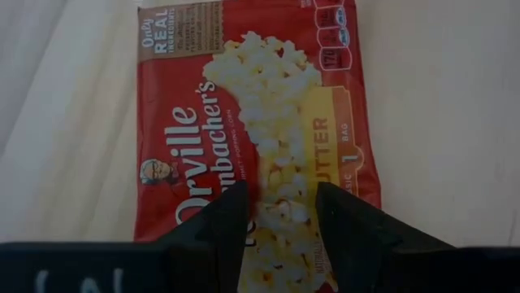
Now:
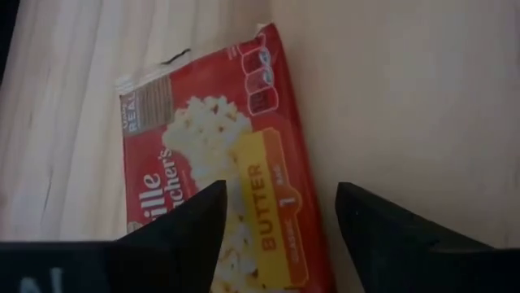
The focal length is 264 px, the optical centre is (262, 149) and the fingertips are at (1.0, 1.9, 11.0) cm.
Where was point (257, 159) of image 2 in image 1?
[325, 113]
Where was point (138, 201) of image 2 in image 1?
[162, 136]
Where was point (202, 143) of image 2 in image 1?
[260, 85]
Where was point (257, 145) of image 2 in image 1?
[326, 100]
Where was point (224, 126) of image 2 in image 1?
[290, 73]
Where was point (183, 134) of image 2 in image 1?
[234, 70]
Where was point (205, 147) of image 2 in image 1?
[263, 90]
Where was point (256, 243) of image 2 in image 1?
[310, 196]
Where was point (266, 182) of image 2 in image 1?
[331, 138]
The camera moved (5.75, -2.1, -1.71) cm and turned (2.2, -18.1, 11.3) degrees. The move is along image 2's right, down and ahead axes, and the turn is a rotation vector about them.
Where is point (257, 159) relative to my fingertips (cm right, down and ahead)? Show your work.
In image 1: (325, 113)
Lens distortion: small
Without the rotation = (325, 113) rotated by (-2.2, 18.1, -11.3) degrees = (414, 97)
Shift in x = 414 - 257 = 157 px
Pixels from centre = 414 - 262 = 152 px
Depth = (focal length * move right - pixels from centre * move ahead) / shift = (264 * 5.75 - 152 * (-1.71)) / 157 = (1518 - (-259.92)) / 157 = 1777.92 / 157 = 11.3 cm
Right of the camera = (x - centre x) * depth / focal length = (257 - 262) * 11.3 / 264 = -0.2 cm
Down from the camera = (y - centre y) * depth / focal length = (159 - 149) * 11.3 / 264 = 0.4 cm
From the fingertips = (right, down, depth) - fingertips = (-0.2, 0.4, 11.3) - (1.0, 1.9, 11.0) = (-1.2, -1.5, 0.3) cm
If I closed now, would that point be between the fingertips? maybe
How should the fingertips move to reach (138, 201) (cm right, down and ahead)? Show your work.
In image 1: (162, 136)
Lens distortion: small
Without the rotation = (162, 136) rotated by (-2.2, 18.1, -11.3) degrees = (250, 157)
Shift in x = 250 - 138 = 112 px
Pixels from centre = 250 - 262 = -12 px
Depth = (focal length * move right - pixels from centre * move ahead) / shift = (264 * 5.75 - (-12) * (-1.71)) / 112 = (1518 - 20.52) / 112 = 1497.48 / 112 = 13.4 cm
Right of the camera = (x - centre x) * depth / focal length = (138 - 262) * 13.4 / 264 = -6.3 cm
Down from the camera = (y - centre y) * depth / focal length = (201 - 149) * 13.4 / 264 = 2.6 cm
From the fingertips = (right, down, depth) - fingertips = (-6.3, 2.6, 13.4) - (1.0, 1.9, 11.0) = (-7.3, 0.7, 2.4) cm
If I closed now, would that point be between the fingertips? no
